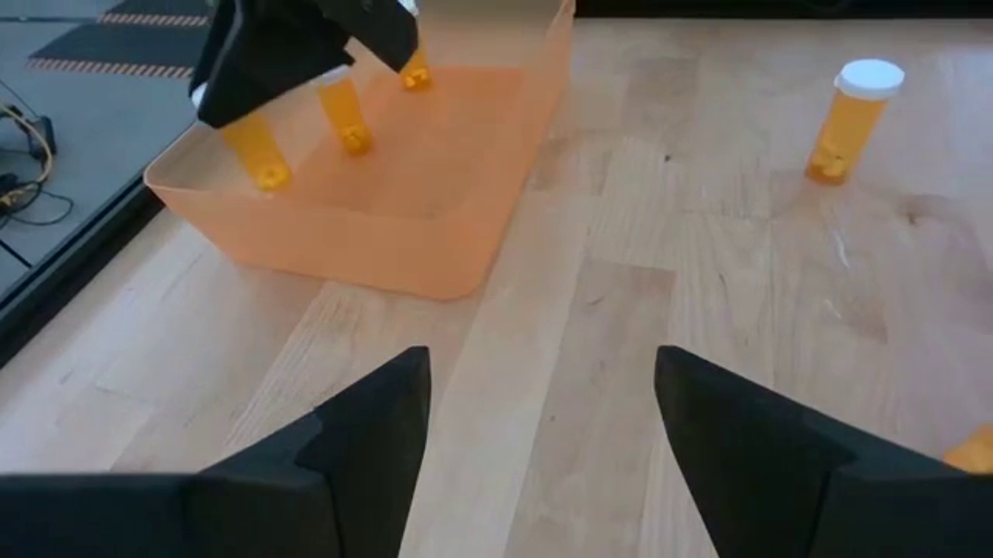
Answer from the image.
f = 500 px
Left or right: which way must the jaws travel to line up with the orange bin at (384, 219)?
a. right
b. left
b
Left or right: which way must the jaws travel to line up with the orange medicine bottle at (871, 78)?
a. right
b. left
a
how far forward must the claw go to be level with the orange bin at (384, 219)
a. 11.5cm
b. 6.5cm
a
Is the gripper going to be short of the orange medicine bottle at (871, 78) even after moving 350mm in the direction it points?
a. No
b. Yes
a
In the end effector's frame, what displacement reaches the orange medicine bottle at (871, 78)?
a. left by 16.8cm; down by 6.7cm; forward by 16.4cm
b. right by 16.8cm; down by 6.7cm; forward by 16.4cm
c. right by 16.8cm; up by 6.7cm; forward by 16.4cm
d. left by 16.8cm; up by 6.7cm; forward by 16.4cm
c
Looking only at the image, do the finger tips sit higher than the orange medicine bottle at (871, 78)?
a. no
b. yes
a
